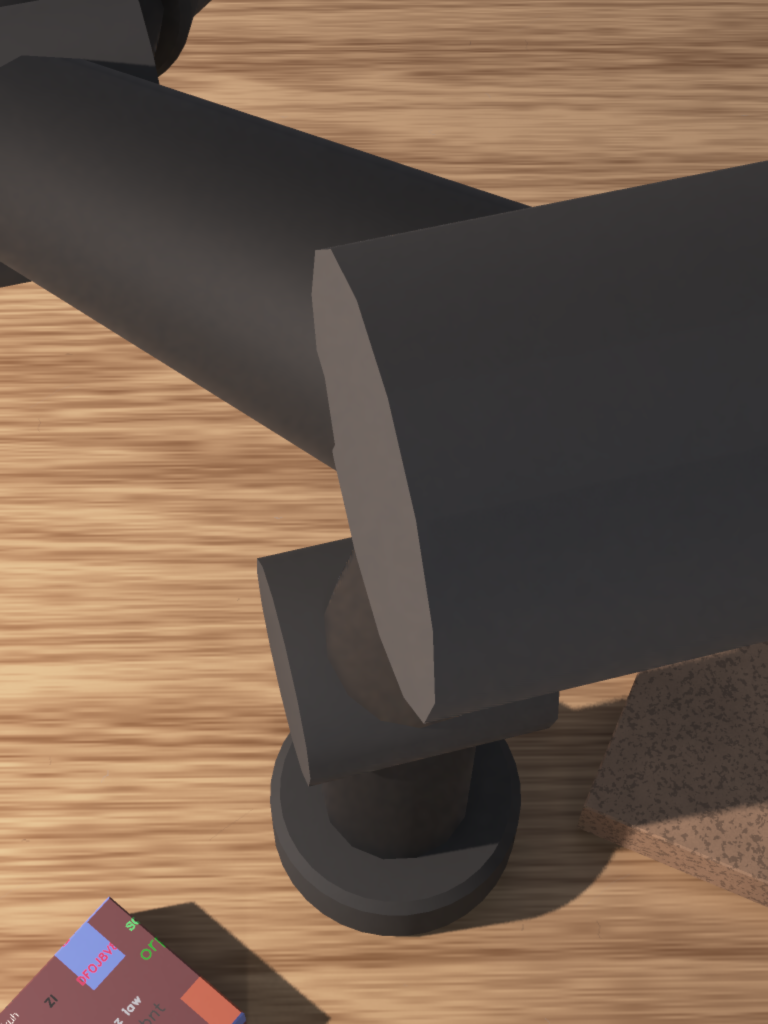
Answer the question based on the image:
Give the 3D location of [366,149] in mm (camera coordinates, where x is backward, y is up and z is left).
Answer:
(-890, 186, 9)

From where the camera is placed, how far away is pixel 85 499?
2.569 ft

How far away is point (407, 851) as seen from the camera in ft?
2.158

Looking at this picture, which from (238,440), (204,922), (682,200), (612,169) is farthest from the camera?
(612,169)

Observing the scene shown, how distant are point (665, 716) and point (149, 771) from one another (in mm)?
213

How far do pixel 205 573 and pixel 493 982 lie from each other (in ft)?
0.711

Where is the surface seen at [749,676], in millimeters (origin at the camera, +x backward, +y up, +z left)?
(-717, -68, -151)

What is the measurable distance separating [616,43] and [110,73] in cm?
55.7

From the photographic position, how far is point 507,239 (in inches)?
9.91

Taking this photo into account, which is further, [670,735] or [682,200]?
[670,735]

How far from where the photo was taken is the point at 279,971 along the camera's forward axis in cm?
67.7

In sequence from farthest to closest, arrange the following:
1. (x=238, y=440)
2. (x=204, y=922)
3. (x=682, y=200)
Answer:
(x=238, y=440), (x=204, y=922), (x=682, y=200)

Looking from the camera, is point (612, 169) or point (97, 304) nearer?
point (97, 304)

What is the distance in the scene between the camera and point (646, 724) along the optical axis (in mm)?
705

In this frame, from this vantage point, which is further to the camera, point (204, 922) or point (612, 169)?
point (612, 169)

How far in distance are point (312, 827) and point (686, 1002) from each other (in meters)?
0.160

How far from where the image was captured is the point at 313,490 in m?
0.787

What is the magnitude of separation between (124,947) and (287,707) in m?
0.143

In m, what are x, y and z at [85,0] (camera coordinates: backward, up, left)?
(-0.468, 0.138, 0.080)

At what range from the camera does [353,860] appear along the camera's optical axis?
66.4 centimetres

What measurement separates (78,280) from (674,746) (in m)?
0.392

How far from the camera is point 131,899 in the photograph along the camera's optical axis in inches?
27.19

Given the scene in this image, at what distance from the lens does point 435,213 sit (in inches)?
11.54
